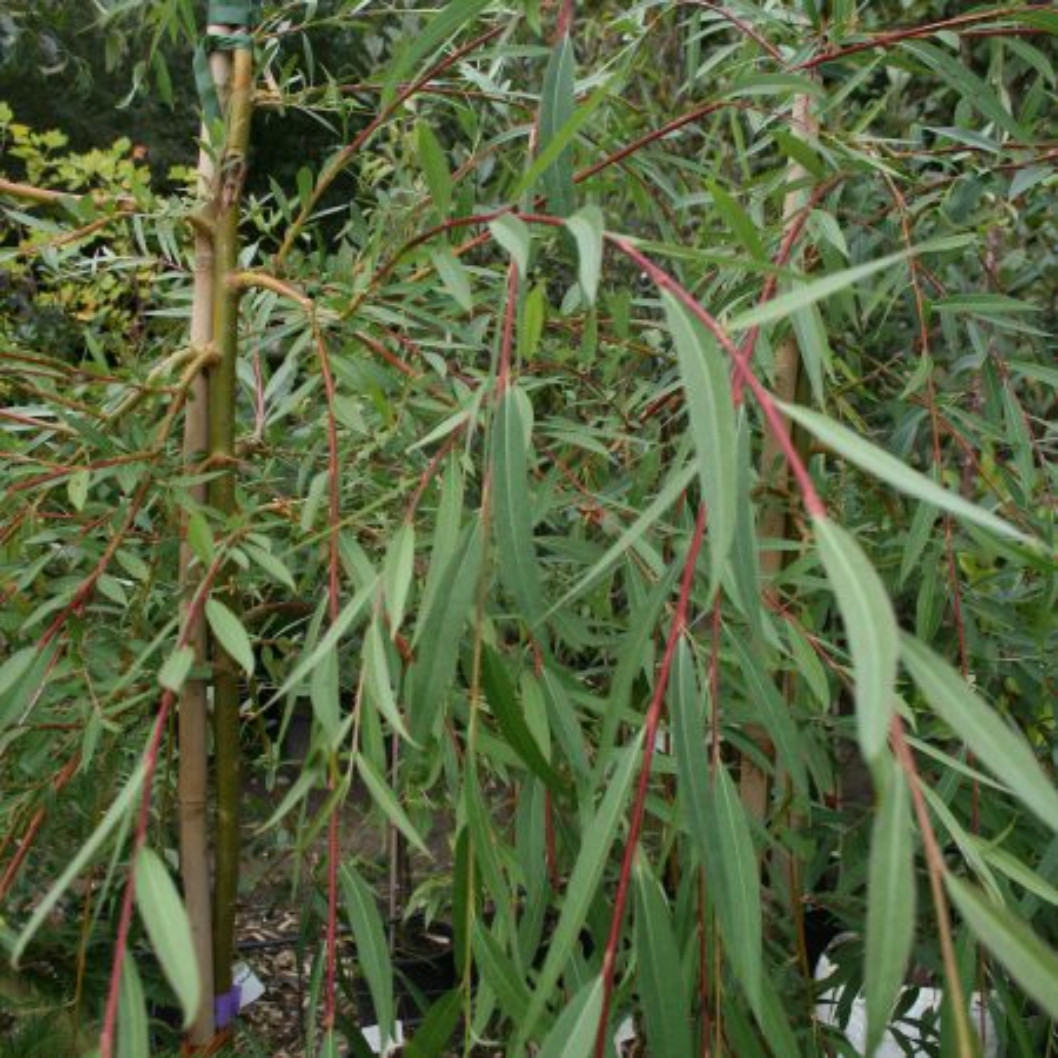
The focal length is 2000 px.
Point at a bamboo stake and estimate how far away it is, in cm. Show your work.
Position in the image: (198, 640)
Endpoints: (191, 1042), (212, 27)
Span in the image = sqrt((212 - 191)**2 + (1042 - 27)**2) = 1015 px
True span ~ 115.6 cm
Distance from the camera = focal length * true span / span in the image = 2000 * 115.6 / 1015 = 227.8 cm
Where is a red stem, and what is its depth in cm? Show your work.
Position in the image: (332, 612)
Endpoints: (311, 316), (332, 1028)
Span in the image = sqrt((332 - 311)**2 + (1028 - 316)**2) = 712 px
True span ~ 61.8 cm
Distance from the camera = focal length * true span / span in the image = 2000 * 61.8 / 712 = 173.6 cm
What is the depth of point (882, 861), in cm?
128.2
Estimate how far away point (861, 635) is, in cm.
126.8
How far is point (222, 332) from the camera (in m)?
2.27
